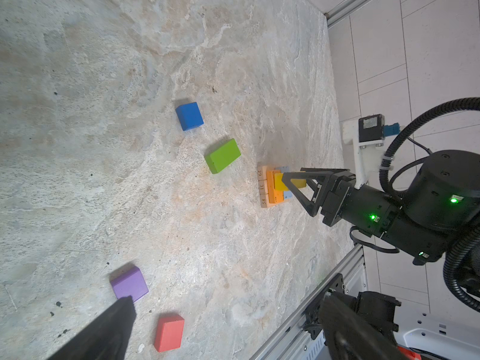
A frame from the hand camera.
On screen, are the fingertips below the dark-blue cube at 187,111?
yes
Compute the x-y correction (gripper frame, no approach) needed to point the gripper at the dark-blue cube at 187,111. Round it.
left: 5 cm; up: 6 cm
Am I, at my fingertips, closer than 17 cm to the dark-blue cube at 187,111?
no
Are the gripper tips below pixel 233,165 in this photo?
yes
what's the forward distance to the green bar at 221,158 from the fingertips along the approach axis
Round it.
24 cm
